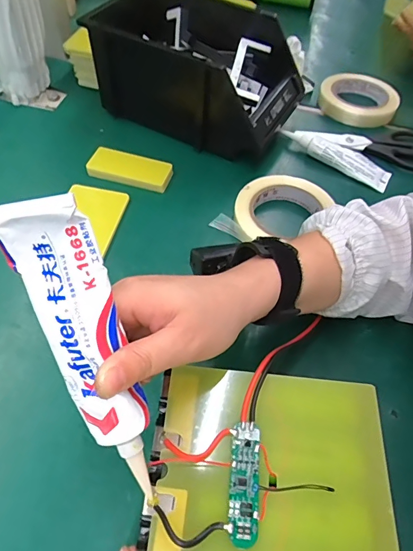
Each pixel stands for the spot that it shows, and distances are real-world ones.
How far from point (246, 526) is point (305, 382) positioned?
0.097 metres

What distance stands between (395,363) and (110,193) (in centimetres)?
34.7

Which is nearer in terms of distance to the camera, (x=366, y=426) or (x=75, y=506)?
(x=366, y=426)

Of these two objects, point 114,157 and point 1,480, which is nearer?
point 1,480

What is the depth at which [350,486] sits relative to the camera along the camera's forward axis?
9.84 inches

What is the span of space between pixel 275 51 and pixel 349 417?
449 millimetres

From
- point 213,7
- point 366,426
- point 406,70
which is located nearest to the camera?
point 366,426

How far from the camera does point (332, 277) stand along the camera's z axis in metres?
0.310

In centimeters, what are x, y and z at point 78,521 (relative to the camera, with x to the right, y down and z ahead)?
(-9.2, 17.6, 29.3)

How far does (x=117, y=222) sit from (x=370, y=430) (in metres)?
0.327

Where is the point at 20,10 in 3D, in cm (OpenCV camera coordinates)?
(-22.1, -31.5, 48.3)

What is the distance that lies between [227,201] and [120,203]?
12.3cm

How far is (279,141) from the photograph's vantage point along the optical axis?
540mm

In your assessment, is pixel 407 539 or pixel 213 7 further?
pixel 213 7

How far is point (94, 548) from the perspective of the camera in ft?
0.934

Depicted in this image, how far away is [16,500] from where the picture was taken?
11.73 inches

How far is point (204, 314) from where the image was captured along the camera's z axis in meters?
0.237

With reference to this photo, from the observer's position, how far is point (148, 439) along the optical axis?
10.32 inches

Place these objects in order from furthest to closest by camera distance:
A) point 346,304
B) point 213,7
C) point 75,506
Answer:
point 213,7
point 346,304
point 75,506

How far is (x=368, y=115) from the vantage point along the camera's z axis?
58.5 cm

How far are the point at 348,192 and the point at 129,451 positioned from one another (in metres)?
0.419

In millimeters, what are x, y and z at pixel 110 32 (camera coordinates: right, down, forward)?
(-108, -271, 453)

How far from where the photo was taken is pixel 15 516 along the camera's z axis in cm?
29.3
